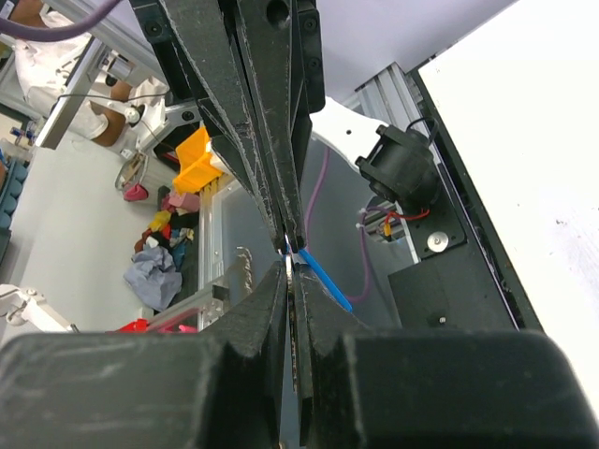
(1) Need to know if the point at column 218, row 241 is further from the camera than the point at column 284, row 90.
(A) Yes (B) No
Solution: A
(2) How much further from the camera does the point at column 89, row 49 appear to be than the point at column 476, row 166?
(A) 21 cm (B) 42 cm (C) 10 cm (D) 86 cm
Solution: A
(3) Which has the larger distance to the camera, the point at column 384, row 108 or the point at column 22, row 282?
(A) the point at column 384, row 108 (B) the point at column 22, row 282
Solution: B
